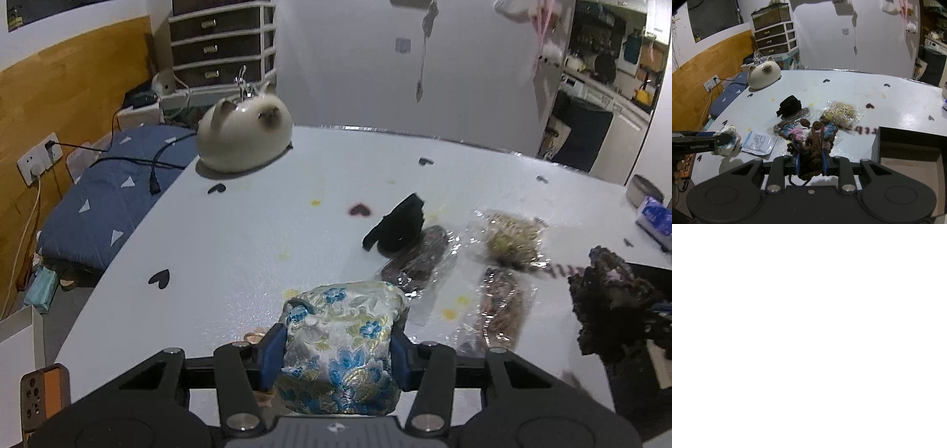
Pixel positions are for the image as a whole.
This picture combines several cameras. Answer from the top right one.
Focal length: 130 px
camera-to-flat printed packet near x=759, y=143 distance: 32.7 cm
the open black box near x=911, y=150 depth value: 23.3 cm
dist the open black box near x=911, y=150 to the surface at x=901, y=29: 103.2 cm
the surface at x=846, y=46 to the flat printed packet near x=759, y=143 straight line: 106.3 cm
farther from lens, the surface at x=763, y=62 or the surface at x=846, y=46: the surface at x=846, y=46
